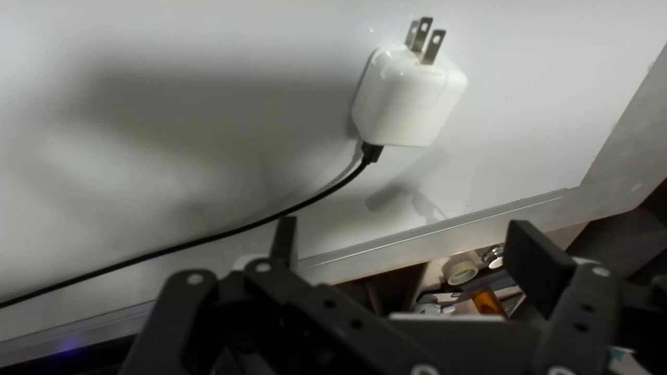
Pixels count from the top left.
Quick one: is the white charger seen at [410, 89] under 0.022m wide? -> no
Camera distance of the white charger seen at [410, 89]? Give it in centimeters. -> About 17.9cm.
